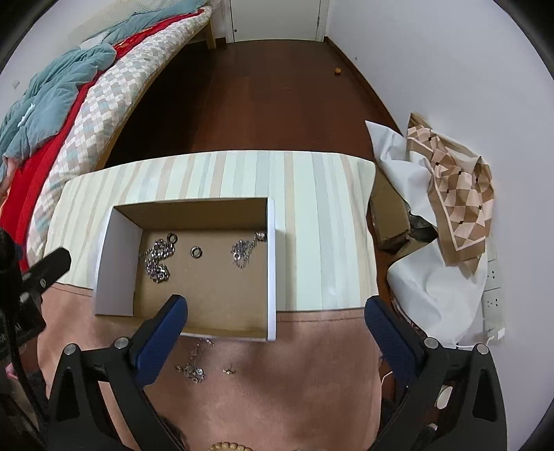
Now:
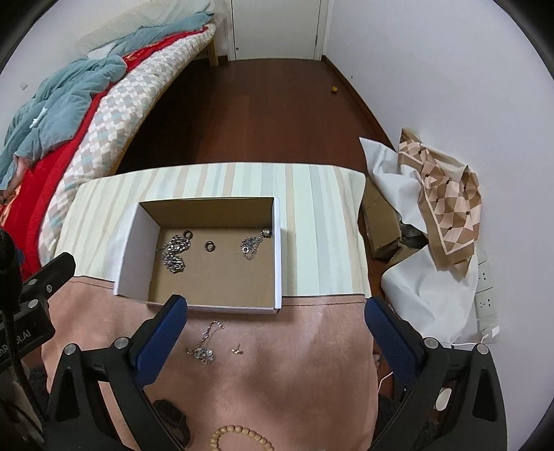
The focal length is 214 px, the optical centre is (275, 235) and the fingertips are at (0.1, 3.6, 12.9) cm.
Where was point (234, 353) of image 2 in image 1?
[226, 373]
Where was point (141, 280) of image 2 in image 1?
[123, 290]
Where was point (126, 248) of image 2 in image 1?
[102, 259]
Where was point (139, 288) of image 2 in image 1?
[120, 300]
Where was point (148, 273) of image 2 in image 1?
[130, 282]
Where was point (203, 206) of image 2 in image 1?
[187, 208]
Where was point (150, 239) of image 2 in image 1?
[131, 244]
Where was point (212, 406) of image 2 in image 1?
[206, 423]
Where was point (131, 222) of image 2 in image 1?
[105, 230]
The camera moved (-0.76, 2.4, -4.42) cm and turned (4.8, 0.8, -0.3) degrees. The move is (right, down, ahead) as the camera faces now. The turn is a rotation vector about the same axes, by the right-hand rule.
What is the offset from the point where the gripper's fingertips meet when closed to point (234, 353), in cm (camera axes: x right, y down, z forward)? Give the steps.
Match in image 1: (226, 373)
Lens distortion: too large to triangulate
Depth ≈ 22.6 cm
Right of the camera ≈ -4.9 cm
Down from the camera ≈ 14.2 cm
From the fingertips = (right, down, depth) - fingertips = (-4.9, 14.2, 22.6) - (0.1, 3.6, 12.9) = (-5.0, 10.6, 9.7) cm
Between the fingers? no
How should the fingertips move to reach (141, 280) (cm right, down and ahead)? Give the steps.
Match in image 1: (123, 290)
Lens distortion: too large to triangulate
Depth ≈ 23.5 cm
Right of the camera ≈ -17.4 cm
Down from the camera ≈ 5.8 cm
From the fingertips = (right, down, depth) - fingertips = (-17.4, 5.8, 23.5) - (0.1, 3.6, 12.9) = (-17.5, 2.2, 10.6) cm
Between the fingers? no
